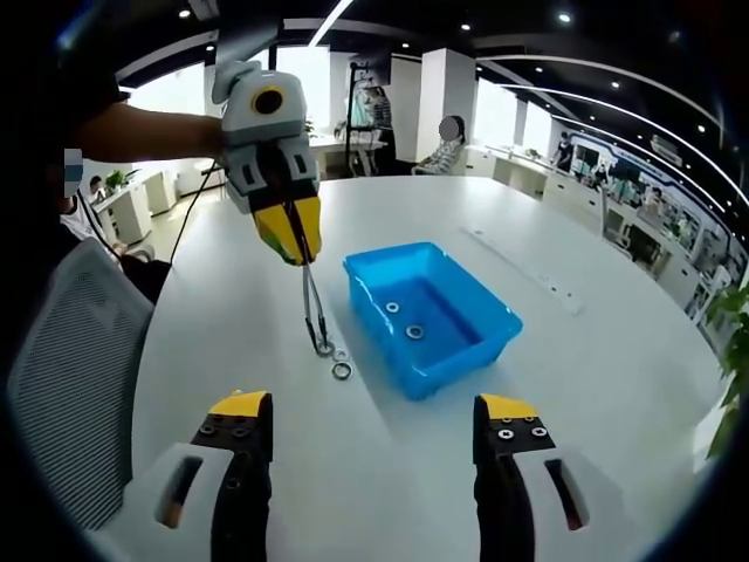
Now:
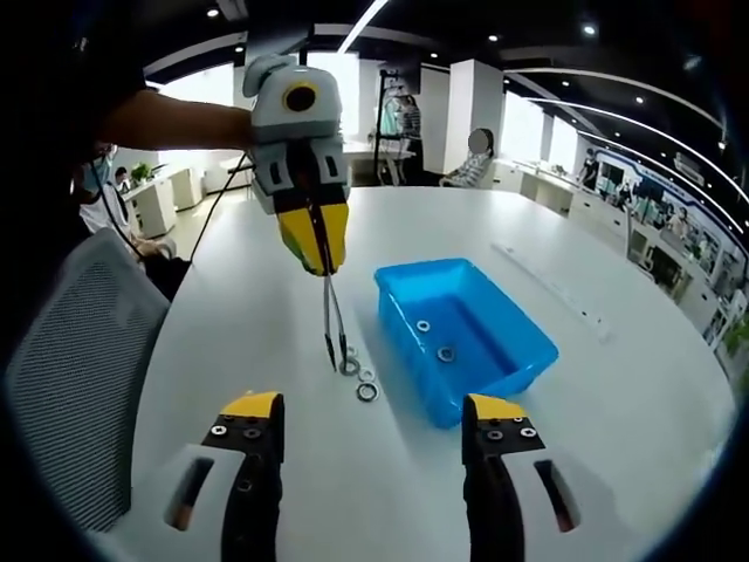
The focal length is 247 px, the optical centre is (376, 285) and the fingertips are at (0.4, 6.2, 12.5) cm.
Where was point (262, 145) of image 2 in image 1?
[233, 148]
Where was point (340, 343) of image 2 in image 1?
[320, 325]
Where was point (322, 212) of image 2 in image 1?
[296, 206]
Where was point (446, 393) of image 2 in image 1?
[416, 367]
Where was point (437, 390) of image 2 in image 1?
[407, 365]
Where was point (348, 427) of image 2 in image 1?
[327, 405]
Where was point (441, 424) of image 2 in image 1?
[414, 395]
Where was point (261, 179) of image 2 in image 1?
[235, 181]
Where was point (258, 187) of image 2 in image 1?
[232, 188]
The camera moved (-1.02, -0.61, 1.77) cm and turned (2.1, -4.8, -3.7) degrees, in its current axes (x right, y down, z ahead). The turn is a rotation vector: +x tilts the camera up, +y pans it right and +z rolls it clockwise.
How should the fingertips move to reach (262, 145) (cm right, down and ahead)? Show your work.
Same point in image 1: (233, 148)
Lens distortion: too large to triangulate
Depth ≈ 16.5 cm
Right of the camera ≈ -9.4 cm
Down from the camera ≈ -11.6 cm
Offset = (right, down, depth) - fingertips = (-9.4, -11.6, 16.5) - (0.4, 6.2, 12.5) = (-9.8, -17.8, 4.0) cm
Between the fingers? no
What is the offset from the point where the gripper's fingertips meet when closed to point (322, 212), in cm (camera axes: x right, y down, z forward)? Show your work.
Same point in image 1: (296, 206)
Lens distortion: small
Without the rotation = (296, 206) rotated by (-2.1, 4.8, 3.7) degrees = (324, 213)
Shift in x = 324 - 322 = 2 px, too small to triangulate
Depth ≈ 16.0 cm
Right of the camera ≈ -3.7 cm
Down from the camera ≈ -5.0 cm
Offset = (right, down, depth) - fingertips = (-3.7, -5.0, 16.0) - (0.4, 6.2, 12.5) = (-4.1, -11.2, 3.5) cm
Between the fingers? no
